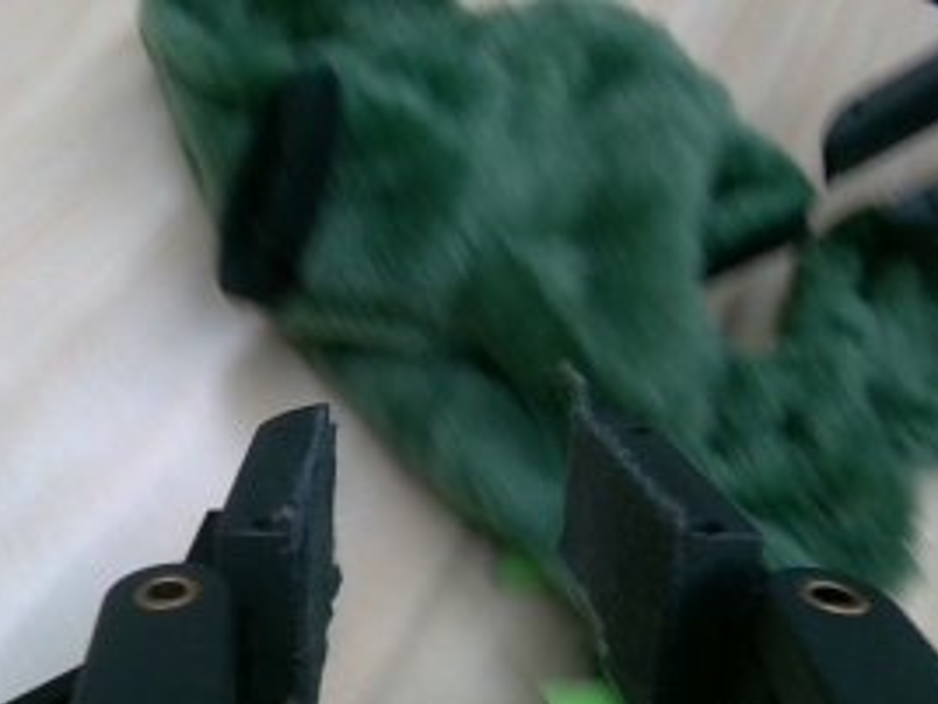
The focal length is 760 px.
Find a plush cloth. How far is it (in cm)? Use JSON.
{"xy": [491, 176], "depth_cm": 16.4}
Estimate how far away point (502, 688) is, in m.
0.164
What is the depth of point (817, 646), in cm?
6.3
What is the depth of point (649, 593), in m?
0.080
